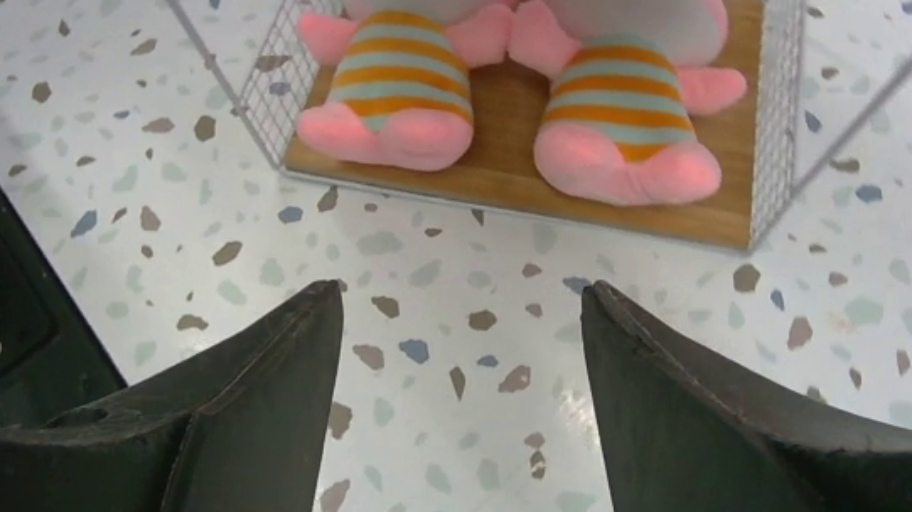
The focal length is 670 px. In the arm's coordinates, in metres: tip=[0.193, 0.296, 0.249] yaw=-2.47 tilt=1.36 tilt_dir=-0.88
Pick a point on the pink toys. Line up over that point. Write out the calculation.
Pink toys: pixel (403, 78)
Spot straight below the gripper: (498, 450)
Offset right in the image: about -0.045 m
Offset up in the image: about 0.181 m
Image right, in the arm's axes = (cos(yaw), sin(yaw)) = (cos(-2.47), sin(-2.47)) = (-0.783, -0.622)
Image up, in the arm's axes = (-sin(yaw), cos(yaw)) = (0.622, -0.783)
Move = offset right * image right + offset up * image up = -0.045 * (-0.783, -0.622) + 0.181 * (0.622, -0.783) = (0.148, -0.114) m
Target = tip + move = (0.193, 0.296) + (0.148, -0.114) = (0.341, 0.182) m
Length of the move = sqrt(0.148^2 + (-0.114)^2) = 0.187 m
Lined up already (within 0.02 m)? 0.187 >= 0.02, so no
